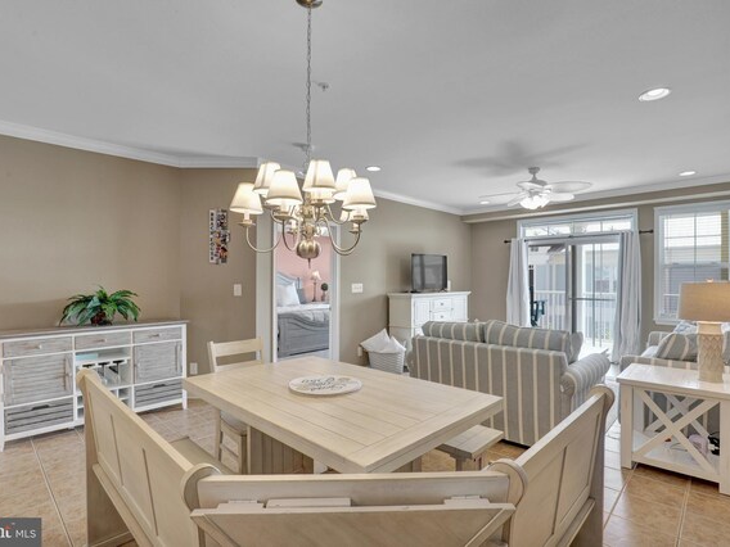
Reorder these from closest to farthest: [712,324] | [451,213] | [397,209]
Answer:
1. [712,324]
2. [397,209]
3. [451,213]

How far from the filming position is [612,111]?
295 centimetres

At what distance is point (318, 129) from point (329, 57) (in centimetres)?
112

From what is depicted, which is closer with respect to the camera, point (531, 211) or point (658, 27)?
point (658, 27)

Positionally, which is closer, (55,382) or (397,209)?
(55,382)

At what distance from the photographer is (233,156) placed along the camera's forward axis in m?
4.03

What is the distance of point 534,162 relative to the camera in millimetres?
4283

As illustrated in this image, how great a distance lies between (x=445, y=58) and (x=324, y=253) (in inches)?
231

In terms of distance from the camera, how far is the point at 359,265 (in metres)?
5.49

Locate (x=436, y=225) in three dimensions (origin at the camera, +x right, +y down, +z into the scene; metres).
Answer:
(1.23, -0.83, 6.82)

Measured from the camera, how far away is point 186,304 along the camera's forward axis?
4174 millimetres

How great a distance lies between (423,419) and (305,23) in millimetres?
1923

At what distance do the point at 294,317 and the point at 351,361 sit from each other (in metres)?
1.13

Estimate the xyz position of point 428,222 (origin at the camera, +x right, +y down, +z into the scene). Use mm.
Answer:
(1072, -858, 6656)

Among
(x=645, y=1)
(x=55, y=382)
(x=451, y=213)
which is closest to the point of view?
(x=645, y=1)

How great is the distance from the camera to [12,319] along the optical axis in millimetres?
3233

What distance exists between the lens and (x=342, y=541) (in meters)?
0.76

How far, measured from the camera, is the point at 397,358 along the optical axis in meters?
5.28

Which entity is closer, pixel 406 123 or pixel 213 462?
pixel 213 462

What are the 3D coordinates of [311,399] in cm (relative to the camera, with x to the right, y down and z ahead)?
(-25, 60, 186)

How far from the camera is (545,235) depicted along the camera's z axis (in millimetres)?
6643

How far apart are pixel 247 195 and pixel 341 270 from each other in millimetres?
3065

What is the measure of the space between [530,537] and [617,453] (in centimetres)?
238
